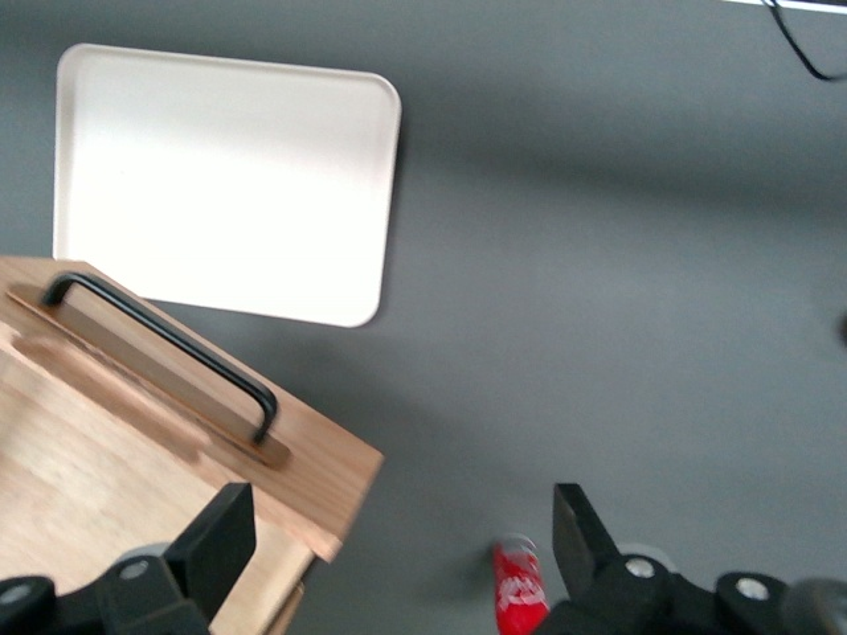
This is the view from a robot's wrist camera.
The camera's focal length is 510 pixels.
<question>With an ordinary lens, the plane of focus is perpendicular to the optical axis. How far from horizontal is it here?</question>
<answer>about 8°</answer>
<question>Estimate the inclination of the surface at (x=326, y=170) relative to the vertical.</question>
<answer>about 90°</answer>
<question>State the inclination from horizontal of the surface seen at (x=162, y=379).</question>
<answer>about 86°</answer>
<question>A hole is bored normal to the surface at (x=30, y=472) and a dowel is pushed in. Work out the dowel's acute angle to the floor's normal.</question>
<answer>about 0°</answer>
